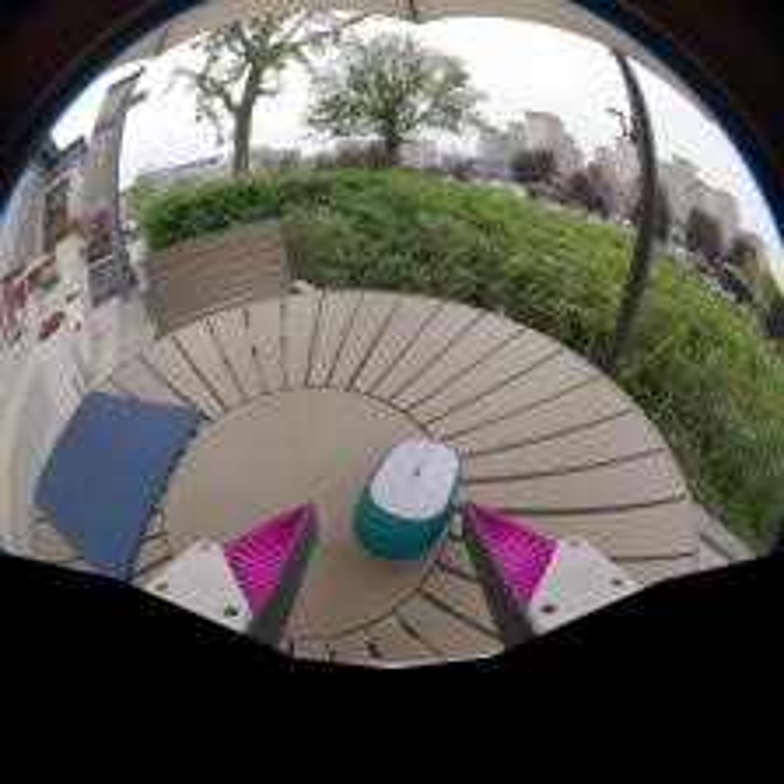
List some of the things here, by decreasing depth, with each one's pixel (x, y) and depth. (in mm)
- brown slatted chair: [190, 281], 737 mm
- teal and white computer mouse: [404, 509], 179 mm

